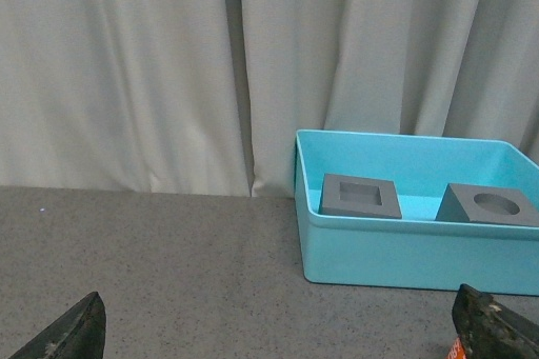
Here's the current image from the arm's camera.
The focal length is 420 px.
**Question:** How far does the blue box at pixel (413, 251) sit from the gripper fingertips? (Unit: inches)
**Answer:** 16 inches

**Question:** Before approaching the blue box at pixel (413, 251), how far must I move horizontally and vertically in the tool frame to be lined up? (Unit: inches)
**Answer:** right: 7 inches, down: 7 inches

